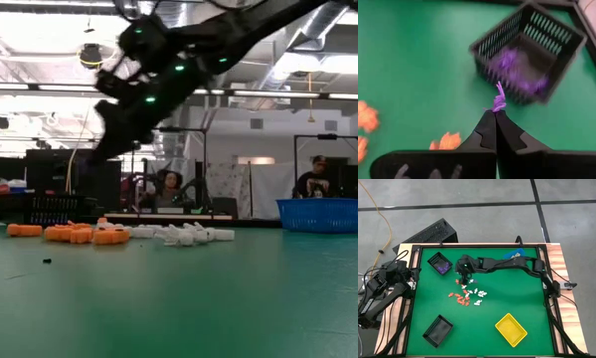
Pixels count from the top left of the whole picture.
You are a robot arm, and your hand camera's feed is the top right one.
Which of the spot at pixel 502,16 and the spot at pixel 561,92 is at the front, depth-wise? the spot at pixel 561,92
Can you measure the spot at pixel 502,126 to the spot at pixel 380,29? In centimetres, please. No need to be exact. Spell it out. twenty-eight centimetres
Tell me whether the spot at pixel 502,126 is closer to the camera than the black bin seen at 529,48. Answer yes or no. yes
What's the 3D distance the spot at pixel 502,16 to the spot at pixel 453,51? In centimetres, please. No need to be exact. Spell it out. fourteen centimetres
